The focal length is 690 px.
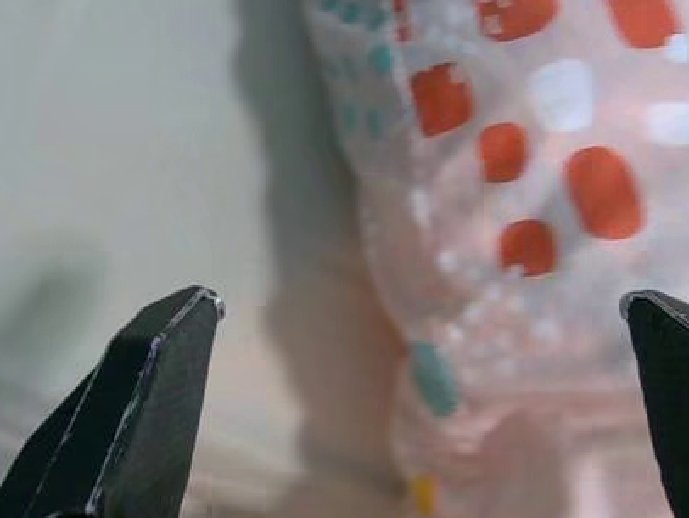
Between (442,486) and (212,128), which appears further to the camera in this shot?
(212,128)

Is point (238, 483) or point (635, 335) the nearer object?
point (635, 335)

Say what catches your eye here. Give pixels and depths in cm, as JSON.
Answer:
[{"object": "pillow", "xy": [630, 123], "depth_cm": 23.1}]

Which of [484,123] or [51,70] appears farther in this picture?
[51,70]

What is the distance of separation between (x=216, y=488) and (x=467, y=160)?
0.203m

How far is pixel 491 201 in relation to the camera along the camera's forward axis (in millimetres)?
243

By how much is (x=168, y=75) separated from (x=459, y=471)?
0.260 m

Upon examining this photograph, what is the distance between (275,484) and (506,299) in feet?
0.554

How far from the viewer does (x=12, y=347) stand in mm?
323

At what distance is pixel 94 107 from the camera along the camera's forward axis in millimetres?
368

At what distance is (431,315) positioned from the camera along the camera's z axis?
0.258m

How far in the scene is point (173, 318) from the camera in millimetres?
97

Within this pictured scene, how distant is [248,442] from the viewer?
13.29 inches

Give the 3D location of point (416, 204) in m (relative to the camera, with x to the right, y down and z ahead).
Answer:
(0.027, -0.021, 0.257)

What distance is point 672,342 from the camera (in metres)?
0.098

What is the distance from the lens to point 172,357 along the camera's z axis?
92mm

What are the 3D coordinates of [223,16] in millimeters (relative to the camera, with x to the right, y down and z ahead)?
(-71, -142, 400)

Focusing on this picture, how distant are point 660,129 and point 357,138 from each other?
13.3cm
